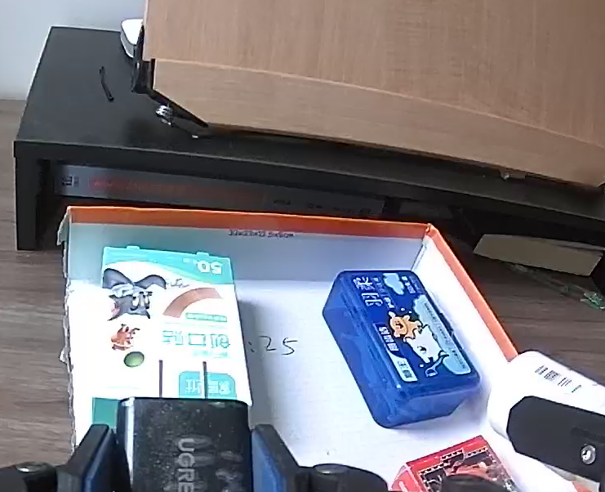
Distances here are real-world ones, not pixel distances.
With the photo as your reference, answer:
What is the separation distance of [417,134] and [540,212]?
112mm

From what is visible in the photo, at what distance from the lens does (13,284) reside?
1.034 ft

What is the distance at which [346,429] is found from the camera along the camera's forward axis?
0.994 ft

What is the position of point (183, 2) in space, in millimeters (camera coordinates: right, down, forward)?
(-65, -145, 337)

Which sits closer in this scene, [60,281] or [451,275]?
[60,281]

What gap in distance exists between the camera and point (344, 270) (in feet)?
1.264

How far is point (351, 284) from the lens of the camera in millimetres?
342

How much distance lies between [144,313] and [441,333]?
0.164 meters

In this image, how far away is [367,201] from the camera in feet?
1.249

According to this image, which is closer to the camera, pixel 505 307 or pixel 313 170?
pixel 313 170

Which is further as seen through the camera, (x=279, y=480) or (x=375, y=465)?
(x=375, y=465)

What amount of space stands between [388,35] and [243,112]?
0.119 meters

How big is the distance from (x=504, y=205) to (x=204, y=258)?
0.698ft

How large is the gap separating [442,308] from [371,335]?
7.8 centimetres

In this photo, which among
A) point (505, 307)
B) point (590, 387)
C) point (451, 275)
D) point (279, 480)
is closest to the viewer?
point (279, 480)

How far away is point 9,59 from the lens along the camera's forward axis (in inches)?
18.25

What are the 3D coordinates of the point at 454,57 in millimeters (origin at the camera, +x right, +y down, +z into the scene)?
(110, -132, 407)

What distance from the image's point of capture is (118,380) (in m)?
0.248

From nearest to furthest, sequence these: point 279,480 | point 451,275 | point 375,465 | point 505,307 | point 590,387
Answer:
point 279,480
point 590,387
point 375,465
point 451,275
point 505,307

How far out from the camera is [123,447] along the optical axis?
13.4 centimetres

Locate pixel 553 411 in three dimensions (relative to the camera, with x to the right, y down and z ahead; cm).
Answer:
(7.6, 4.6, 16.6)

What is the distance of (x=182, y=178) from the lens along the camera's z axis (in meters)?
0.389

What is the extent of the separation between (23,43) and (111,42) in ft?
0.316
